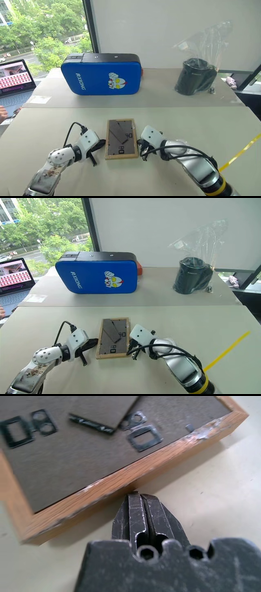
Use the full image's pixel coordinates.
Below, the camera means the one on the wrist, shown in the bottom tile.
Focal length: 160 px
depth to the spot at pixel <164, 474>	4.8 inches
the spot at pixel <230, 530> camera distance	4.3 inches
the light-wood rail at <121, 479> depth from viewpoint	3.5 inches
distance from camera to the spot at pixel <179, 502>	4.5 inches
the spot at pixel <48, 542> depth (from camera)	3.9 inches
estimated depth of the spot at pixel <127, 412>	4.2 inches
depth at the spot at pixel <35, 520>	3.0 inches
